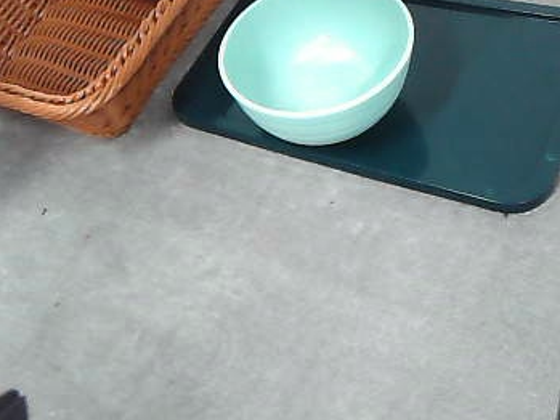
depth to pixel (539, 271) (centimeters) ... 38.8
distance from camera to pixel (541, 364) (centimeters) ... 35.9
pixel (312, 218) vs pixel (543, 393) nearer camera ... pixel (543, 393)
